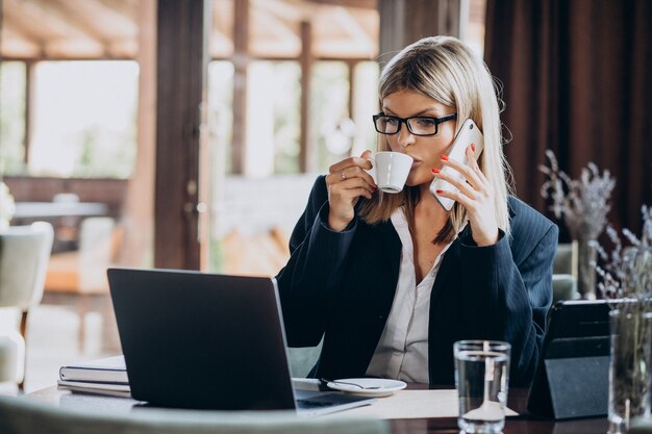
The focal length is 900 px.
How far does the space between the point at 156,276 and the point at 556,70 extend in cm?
304

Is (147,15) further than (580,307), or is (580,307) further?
(147,15)

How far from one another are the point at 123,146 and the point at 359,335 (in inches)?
126

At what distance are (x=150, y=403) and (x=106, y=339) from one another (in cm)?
358

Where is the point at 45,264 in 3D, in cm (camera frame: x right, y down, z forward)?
(-121, 21, 387)

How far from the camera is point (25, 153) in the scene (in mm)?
4871

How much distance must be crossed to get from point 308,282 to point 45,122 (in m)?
3.42

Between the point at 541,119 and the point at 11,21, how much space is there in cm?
287

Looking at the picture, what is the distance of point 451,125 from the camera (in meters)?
1.87

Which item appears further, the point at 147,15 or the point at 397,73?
the point at 147,15

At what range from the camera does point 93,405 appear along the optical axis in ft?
4.50

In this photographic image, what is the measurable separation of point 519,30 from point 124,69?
2.05 meters

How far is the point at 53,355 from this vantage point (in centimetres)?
484

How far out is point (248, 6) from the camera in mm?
4602

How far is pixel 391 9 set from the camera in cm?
432

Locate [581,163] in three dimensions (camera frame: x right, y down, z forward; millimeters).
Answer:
(1108, -230, 3896)

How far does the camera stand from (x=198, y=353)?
4.12 feet

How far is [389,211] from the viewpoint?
197cm

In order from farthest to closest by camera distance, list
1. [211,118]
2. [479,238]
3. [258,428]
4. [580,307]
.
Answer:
[211,118], [479,238], [580,307], [258,428]

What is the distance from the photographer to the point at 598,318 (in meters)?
1.36

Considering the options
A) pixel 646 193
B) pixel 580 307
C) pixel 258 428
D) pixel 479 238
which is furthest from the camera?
pixel 646 193

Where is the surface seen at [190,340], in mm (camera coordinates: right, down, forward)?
(-190, 173, 1258)

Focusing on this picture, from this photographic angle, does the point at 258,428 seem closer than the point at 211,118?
Yes
